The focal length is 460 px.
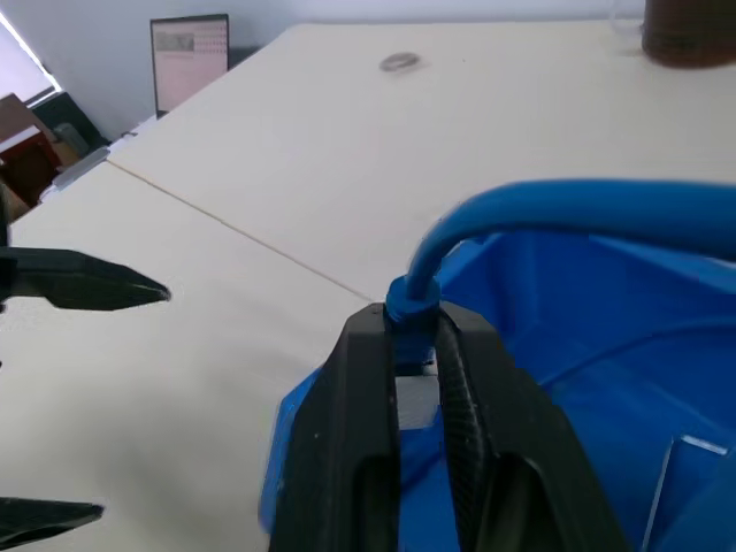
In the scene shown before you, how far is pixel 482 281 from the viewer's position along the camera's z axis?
0.206 meters

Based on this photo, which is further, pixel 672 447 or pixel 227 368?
pixel 227 368

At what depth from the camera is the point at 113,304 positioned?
0.632 feet

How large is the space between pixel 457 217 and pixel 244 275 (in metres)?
0.337

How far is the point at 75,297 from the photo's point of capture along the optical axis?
0.609 feet

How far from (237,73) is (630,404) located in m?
0.740

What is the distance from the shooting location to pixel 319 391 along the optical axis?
0.069m

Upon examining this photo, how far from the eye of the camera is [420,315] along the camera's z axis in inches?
3.44

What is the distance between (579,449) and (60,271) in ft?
0.628

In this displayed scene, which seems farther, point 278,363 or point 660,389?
point 278,363

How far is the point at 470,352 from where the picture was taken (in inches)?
2.91

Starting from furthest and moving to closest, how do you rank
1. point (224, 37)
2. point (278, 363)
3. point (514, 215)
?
point (224, 37) > point (278, 363) > point (514, 215)

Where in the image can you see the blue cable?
(553,212)

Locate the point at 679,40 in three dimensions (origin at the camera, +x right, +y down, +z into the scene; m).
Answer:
(0.263, -0.199, 0.373)

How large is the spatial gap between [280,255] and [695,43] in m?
0.385

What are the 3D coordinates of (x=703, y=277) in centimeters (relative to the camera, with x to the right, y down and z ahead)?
(11.7, 0.0, 15.5)

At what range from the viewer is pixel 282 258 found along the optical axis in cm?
38.1

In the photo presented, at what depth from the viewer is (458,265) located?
0.638 feet
